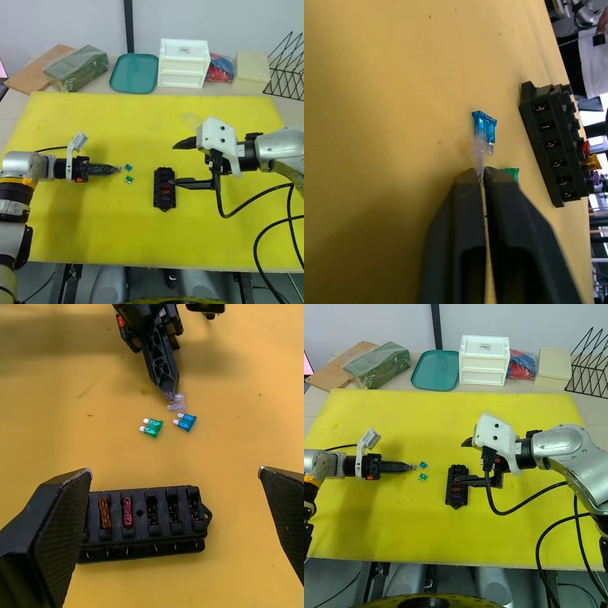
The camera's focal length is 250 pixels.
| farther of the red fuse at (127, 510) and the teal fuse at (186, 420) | The teal fuse |
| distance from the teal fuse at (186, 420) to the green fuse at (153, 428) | 3.3 centimeters |
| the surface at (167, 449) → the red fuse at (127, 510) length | 8.0 centimeters |
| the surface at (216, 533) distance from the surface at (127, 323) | 21.3 centimeters |
